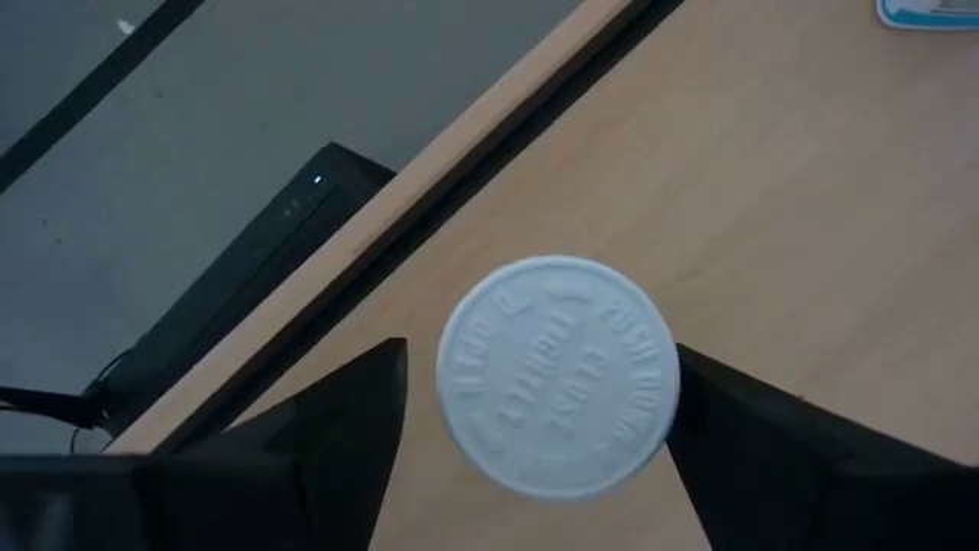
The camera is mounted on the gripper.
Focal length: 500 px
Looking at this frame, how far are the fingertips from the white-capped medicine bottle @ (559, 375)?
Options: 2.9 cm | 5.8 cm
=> 2.9 cm
